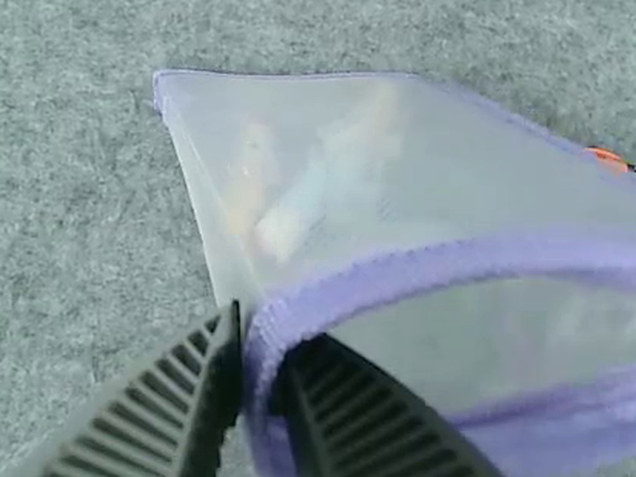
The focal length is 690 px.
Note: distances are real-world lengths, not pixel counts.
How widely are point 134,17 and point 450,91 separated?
0.15 metres

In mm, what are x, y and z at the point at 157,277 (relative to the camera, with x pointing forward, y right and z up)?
(288, -67, -16)

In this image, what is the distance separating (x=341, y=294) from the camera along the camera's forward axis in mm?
112

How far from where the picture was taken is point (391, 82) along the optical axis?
304 mm

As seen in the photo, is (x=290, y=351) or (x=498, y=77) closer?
(x=290, y=351)

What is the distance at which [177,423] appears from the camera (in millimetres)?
97

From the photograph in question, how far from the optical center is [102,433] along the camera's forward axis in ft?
0.31

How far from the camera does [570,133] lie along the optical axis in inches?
13.07

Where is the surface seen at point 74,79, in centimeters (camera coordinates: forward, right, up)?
(29.6, -10.5, 6.9)

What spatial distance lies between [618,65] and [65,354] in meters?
0.29

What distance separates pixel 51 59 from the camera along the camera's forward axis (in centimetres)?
29.6

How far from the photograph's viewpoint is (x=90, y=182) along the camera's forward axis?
0.29m

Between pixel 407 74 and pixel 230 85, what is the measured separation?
89mm

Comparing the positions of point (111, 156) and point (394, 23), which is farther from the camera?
point (394, 23)

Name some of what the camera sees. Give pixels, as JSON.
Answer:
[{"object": "pouch", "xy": [425, 225]}]

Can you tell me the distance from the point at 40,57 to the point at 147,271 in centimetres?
10.4

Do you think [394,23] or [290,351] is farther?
[394,23]

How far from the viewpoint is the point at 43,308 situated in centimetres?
27.8
